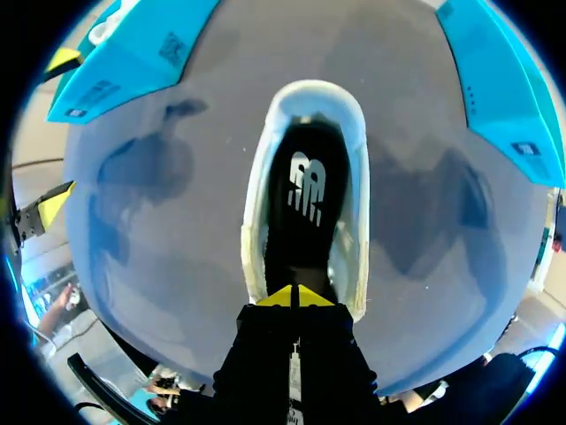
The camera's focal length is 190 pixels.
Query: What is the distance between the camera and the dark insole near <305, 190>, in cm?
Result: I'd say 14 centimetres.
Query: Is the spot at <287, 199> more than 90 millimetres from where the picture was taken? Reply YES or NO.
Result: YES
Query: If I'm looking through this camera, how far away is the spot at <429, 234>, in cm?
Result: Maybe 19 centimetres.
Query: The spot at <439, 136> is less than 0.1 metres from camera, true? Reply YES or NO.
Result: NO
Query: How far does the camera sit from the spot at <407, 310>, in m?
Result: The depth is 0.22 metres.
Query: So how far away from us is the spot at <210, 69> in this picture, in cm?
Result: 16 centimetres from the camera.
